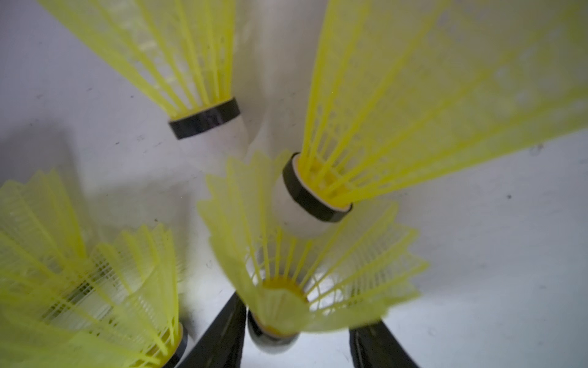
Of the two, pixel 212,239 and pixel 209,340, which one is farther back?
Pixel 212,239, it's more distant.
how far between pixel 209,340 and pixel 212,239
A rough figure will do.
I get 4 centimetres.
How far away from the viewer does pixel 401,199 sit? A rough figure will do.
It's about 9 centimetres away.
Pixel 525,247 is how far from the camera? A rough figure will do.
The camera is 8 centimetres from pixel 525,247.
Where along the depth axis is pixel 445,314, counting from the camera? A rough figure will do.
10 centimetres from the camera.
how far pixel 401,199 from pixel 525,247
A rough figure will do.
Close to 5 centimetres.
